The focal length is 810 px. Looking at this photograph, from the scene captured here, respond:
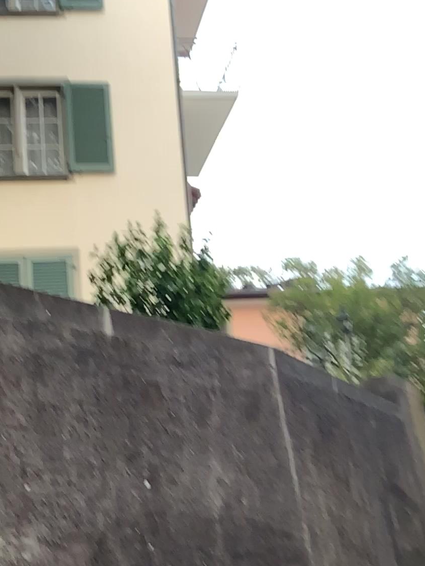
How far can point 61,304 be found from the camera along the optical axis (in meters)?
3.66

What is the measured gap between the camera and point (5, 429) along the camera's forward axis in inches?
124

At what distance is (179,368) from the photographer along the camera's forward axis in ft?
14.3

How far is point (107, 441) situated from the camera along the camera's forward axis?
3653 millimetres

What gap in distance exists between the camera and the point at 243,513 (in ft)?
14.4

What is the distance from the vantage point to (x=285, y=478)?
4885 millimetres

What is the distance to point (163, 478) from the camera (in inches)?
154

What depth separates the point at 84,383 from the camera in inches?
144
